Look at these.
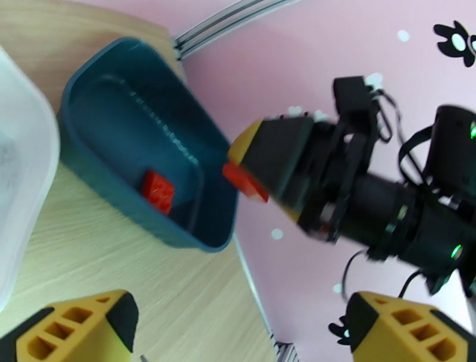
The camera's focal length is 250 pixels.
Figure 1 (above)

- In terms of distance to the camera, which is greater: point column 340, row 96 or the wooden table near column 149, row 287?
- the wooden table near column 149, row 287
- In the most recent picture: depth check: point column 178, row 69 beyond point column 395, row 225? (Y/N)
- Y
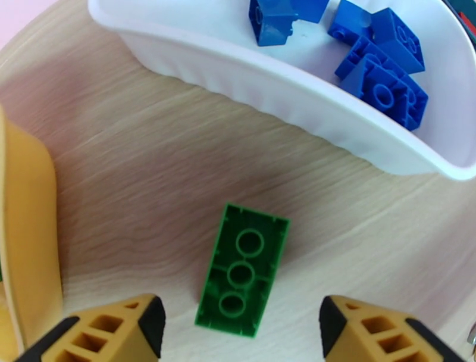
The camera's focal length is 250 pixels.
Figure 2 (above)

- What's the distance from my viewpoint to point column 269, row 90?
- 3.9 in
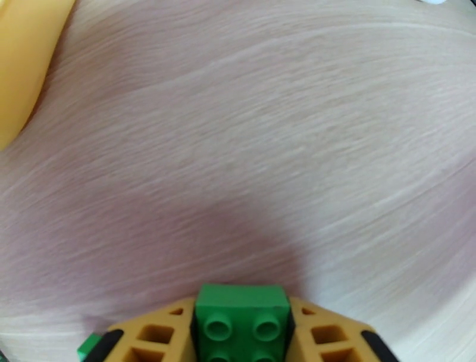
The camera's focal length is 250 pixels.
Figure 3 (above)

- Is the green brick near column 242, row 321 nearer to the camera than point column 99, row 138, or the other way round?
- the green brick near column 242, row 321
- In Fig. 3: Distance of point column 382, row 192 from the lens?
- 3.8 in
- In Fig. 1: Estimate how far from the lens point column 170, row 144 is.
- 13.0 in
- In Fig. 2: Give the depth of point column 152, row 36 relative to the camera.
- 3.2 in
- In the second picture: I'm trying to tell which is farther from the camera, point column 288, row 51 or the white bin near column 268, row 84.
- point column 288, row 51
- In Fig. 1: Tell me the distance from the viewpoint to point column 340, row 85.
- 7.6 in
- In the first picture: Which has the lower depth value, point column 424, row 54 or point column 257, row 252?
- point column 424, row 54
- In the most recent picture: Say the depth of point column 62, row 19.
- 3.2 in
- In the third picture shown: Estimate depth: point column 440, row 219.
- 3.9 in
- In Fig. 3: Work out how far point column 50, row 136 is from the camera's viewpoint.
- 3.6 in
